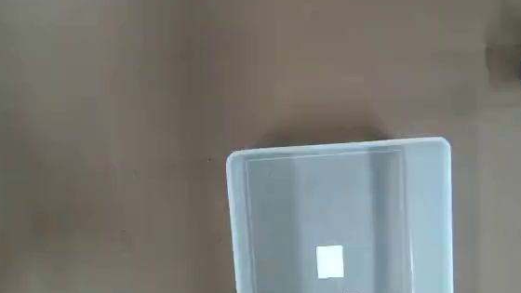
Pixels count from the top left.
How wide is the small white label where the fingers would close on it?
Options: 0.070 metres | 0.034 metres
0.034 metres
